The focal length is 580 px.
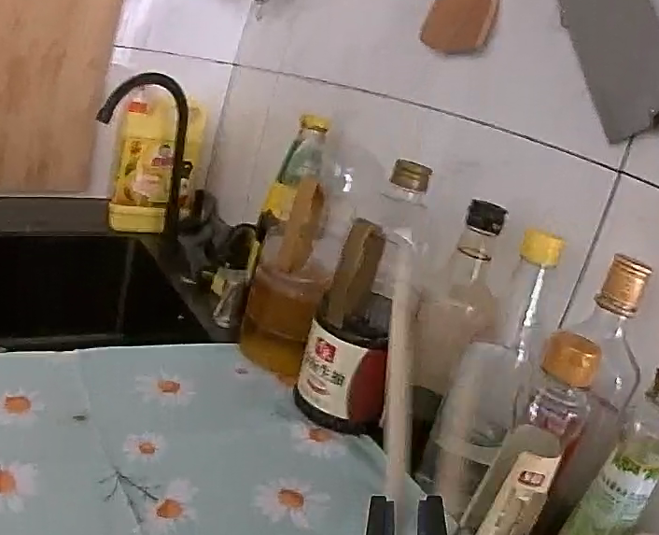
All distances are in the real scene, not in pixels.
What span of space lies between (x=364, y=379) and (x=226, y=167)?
609 millimetres

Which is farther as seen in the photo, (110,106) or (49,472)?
(110,106)

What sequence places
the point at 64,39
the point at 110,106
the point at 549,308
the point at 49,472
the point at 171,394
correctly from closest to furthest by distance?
the point at 49,472 < the point at 549,308 < the point at 171,394 < the point at 110,106 < the point at 64,39

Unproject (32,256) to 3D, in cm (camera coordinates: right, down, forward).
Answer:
(-49.3, -3.7, 86.9)

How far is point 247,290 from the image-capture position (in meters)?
0.703

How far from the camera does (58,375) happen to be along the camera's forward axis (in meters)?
0.514

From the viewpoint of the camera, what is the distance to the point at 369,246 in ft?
1.650

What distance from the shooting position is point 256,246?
0.736 meters

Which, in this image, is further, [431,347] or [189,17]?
[189,17]

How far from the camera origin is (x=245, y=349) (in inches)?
25.42

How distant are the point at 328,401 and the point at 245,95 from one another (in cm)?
63.1

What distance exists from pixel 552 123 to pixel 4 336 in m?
0.876

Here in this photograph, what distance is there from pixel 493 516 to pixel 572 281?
0.199 meters

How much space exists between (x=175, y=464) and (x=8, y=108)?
70.5 cm

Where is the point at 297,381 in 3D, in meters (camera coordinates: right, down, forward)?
(-0.033, 0.113, 0.568)

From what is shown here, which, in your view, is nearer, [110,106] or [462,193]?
[462,193]

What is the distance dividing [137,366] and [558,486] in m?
0.418

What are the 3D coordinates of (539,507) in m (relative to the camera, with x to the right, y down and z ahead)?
(0.145, 0.164, 0.355)

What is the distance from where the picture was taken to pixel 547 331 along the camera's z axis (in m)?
0.445

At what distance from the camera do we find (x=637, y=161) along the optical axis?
394mm

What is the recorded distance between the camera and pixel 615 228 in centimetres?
40.7

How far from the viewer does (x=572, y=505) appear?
0.375 meters

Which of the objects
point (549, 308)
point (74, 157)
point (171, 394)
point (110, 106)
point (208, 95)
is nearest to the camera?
point (549, 308)
